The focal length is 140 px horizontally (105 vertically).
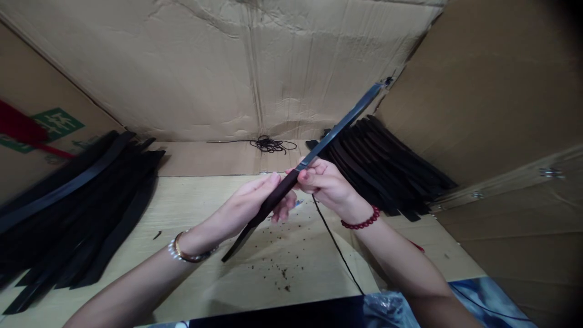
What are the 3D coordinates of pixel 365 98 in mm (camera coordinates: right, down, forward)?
(80, -94, 152)

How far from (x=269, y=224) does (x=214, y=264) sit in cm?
13.3

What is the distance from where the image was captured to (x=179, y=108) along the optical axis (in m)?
0.466

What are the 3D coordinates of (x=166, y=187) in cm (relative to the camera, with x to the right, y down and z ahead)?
(-34.8, 8.3, 40.1)

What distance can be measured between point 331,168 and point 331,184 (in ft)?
0.121

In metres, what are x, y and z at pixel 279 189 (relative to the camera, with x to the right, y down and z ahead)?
(-0.012, 0.038, 0.167)

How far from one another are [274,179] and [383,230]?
0.189m

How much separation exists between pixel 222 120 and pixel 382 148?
1.744ft

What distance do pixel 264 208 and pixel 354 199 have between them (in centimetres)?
12.1

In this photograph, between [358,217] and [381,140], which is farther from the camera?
[381,140]

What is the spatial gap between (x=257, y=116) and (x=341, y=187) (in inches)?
17.83

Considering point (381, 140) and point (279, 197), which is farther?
point (381, 140)

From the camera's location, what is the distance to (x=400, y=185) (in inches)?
13.09

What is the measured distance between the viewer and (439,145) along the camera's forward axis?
1.113ft

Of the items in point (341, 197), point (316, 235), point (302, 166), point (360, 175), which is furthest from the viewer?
point (360, 175)

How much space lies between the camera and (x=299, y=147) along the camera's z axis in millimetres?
574

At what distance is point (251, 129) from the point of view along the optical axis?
0.544 m

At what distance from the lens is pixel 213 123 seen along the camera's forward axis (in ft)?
1.698

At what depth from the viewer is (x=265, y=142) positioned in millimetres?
580

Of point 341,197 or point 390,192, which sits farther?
point 390,192

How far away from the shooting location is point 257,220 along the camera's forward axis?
7.26 inches

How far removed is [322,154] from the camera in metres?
0.508

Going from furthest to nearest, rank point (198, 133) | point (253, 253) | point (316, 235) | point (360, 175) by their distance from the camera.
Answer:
point (198, 133) → point (360, 175) → point (316, 235) → point (253, 253)
